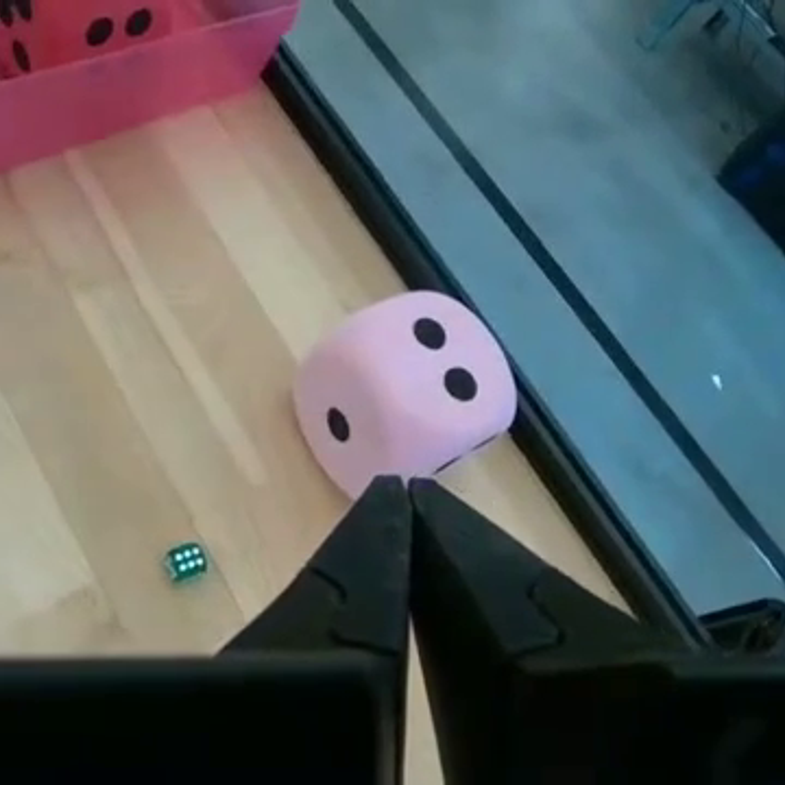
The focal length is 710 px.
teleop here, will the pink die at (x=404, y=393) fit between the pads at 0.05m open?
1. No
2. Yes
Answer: 1
